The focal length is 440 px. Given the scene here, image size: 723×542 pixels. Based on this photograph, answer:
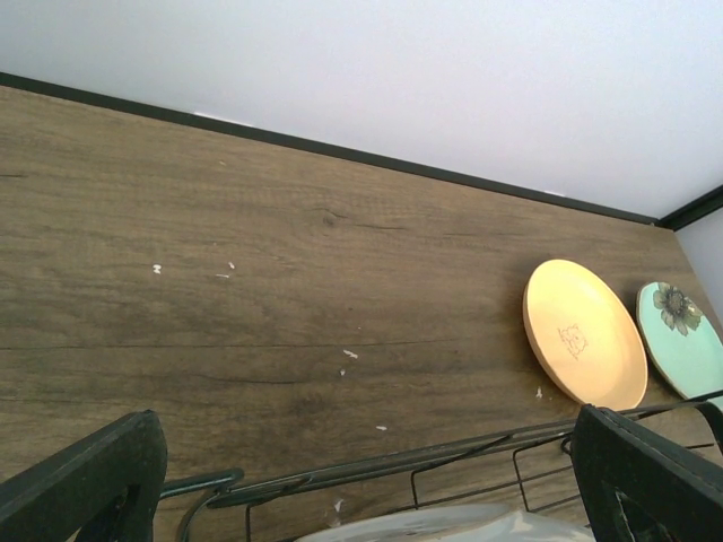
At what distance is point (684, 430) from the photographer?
580mm

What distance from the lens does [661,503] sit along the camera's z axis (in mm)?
68

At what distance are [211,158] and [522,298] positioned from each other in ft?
1.296

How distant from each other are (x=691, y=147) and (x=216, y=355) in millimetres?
769

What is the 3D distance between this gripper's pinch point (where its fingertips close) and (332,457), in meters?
0.288

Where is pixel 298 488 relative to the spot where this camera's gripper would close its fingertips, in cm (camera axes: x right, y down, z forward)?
(-5.2, 12.8, 23.9)

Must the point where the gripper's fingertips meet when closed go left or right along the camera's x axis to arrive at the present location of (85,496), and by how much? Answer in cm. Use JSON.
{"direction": "left", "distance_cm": 4.5}

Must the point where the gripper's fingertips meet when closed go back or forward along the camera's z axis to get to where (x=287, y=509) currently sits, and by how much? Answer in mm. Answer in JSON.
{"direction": "forward", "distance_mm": 230}

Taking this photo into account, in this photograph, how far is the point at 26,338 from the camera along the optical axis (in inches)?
11.80

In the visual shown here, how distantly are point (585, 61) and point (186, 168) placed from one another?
457mm

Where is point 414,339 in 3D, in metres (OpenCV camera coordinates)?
(0.048, 0.065, 0.450)

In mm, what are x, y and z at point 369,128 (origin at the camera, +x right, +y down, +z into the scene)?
(5, -179, 541)

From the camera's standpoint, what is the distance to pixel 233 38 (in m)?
0.410

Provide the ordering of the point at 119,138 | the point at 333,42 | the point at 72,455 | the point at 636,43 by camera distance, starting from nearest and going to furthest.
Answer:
the point at 72,455 → the point at 119,138 → the point at 333,42 → the point at 636,43

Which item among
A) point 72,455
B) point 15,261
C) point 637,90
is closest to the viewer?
point 72,455

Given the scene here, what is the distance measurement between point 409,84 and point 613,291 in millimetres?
432

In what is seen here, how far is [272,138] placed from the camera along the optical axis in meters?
0.509

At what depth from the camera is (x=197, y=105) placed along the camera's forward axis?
46.7 centimetres

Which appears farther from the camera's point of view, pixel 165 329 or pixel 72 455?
pixel 165 329

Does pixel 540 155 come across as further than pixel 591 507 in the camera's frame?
Yes

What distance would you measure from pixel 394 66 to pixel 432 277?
23.1 centimetres

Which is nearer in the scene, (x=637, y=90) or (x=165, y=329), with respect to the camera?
(x=165, y=329)

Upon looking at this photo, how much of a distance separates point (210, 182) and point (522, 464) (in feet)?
1.359

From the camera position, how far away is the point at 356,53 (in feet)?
1.467

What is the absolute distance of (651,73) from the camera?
542mm

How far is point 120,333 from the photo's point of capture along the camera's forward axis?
32.8cm

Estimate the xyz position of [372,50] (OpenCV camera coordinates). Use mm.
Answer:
(6, -228, 446)
